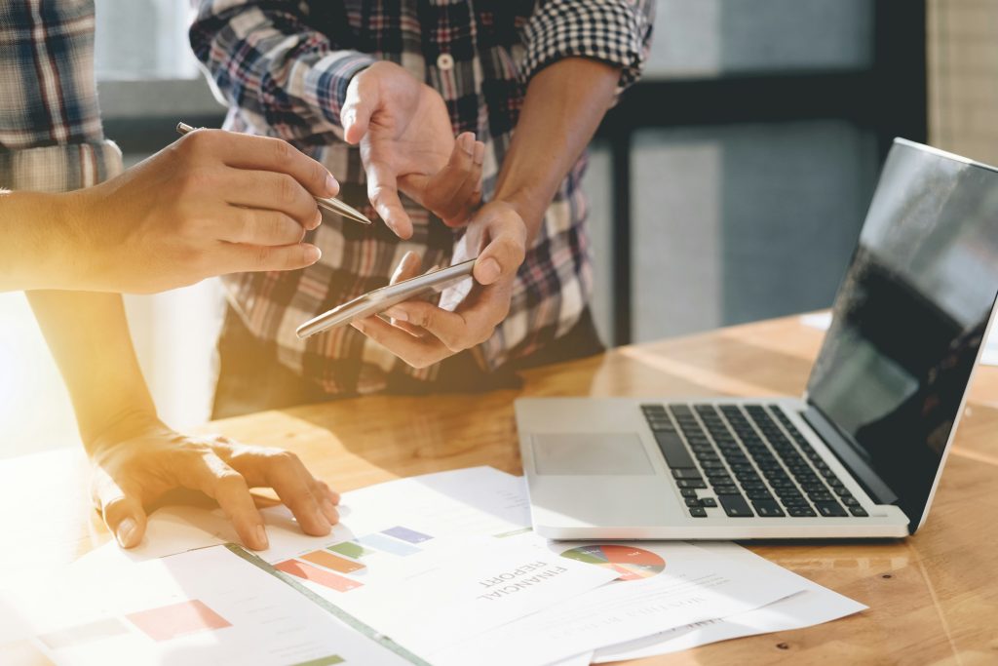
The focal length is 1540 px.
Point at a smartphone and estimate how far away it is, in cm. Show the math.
Location: (386, 297)
Edge pixels: (294, 332), (474, 265)
Span in pixels = sqrt((474 - 294)^2 + (332 - 265)^2) = 192 px
Real span ≈ 12.0 cm
Depth = focal length * real span / span in pixels = 1540 * 12.0 / 192 = 96.2 cm
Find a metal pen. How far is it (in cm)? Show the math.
Location: (319, 201)
Edge pixels: (176, 125), (372, 222)
Span in pixels = sqrt((372 - 176)^2 + (222 - 125)^2) = 219 px
Real span ≈ 13.4 cm
Depth = focal length * real span / span in pixels = 1540 * 13.4 / 219 = 94.2 cm
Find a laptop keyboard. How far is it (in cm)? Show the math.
Location: (747, 462)
Edge pixels: (645, 418), (866, 514)
Span in pixels = sqrt((866 - 645)^2 + (514 - 418)^2) = 241 px
Real span ≈ 16.6 cm
Depth = focal length * real span / span in pixels = 1540 * 16.6 / 241 = 106.1 cm
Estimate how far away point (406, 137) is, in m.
1.170
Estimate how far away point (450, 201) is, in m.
1.154
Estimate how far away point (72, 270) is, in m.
0.910
